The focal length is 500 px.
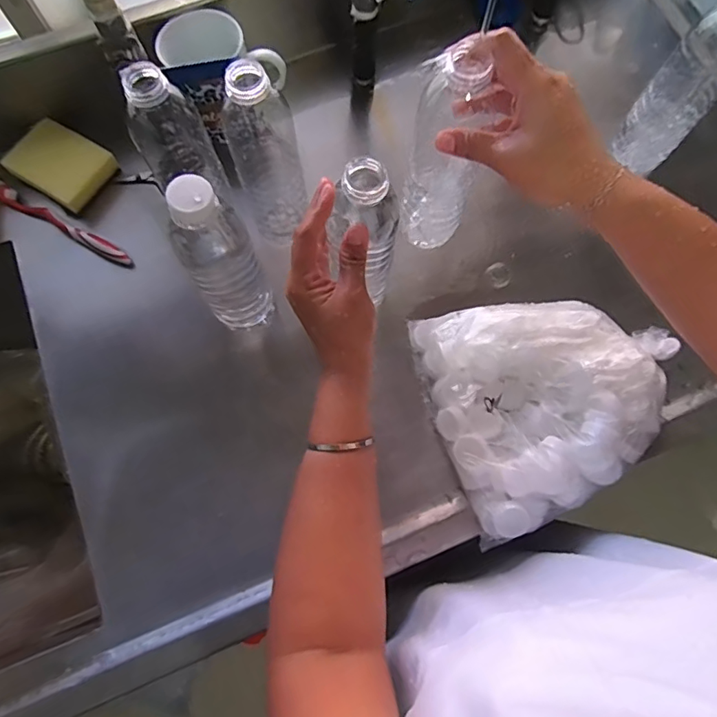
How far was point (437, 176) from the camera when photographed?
0.49m

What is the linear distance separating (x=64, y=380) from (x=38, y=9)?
0.43 metres

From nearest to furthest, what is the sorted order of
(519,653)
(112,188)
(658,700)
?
(658,700)
(519,653)
(112,188)

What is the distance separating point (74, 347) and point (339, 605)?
384 millimetres

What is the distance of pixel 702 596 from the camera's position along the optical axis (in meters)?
0.27

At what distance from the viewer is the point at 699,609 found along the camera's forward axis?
25.8 centimetres

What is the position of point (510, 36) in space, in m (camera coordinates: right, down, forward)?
(0.100, -0.211, 0.330)

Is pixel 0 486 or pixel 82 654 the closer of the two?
pixel 82 654

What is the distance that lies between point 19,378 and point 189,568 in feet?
1.59

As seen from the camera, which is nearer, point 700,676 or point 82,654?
point 700,676

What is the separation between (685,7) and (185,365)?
0.79 meters

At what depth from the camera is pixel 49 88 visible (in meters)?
0.57

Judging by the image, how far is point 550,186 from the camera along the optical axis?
1.131 ft

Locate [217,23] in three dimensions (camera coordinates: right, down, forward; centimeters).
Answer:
(-14.8, -35.2, 52.5)

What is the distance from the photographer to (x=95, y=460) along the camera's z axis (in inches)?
19.06

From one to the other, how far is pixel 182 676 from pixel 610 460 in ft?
2.43

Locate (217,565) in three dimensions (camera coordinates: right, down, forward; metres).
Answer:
(-0.139, 0.203, 0.485)

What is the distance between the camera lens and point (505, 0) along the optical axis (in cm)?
63.3

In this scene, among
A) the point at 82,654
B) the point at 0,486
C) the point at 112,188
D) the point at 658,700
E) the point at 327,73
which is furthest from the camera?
the point at 0,486

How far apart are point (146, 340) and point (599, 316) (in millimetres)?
451

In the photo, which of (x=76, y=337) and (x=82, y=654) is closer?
(x=82, y=654)

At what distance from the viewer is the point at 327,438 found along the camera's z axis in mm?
380

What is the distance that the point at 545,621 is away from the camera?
28.7 cm
